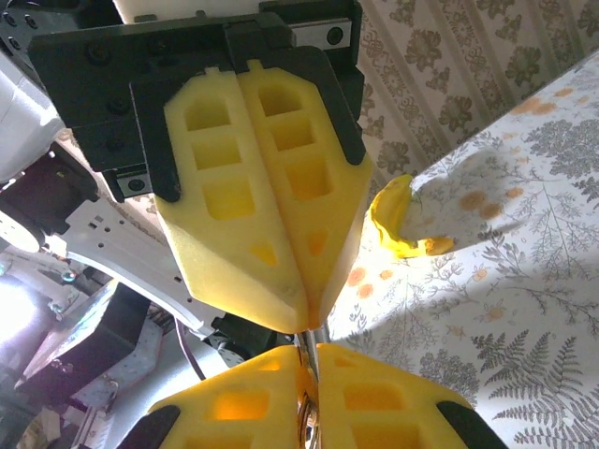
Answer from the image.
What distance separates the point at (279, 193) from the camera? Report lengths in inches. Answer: around 3.2 inches
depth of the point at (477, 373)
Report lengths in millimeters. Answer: around 352 millimeters
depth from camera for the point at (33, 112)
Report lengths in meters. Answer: around 0.241 meters
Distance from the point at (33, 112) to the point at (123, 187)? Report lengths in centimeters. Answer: around 16.0 centimeters
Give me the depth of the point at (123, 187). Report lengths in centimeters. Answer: around 14.1 centimeters
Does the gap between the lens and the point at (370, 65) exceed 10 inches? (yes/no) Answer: yes
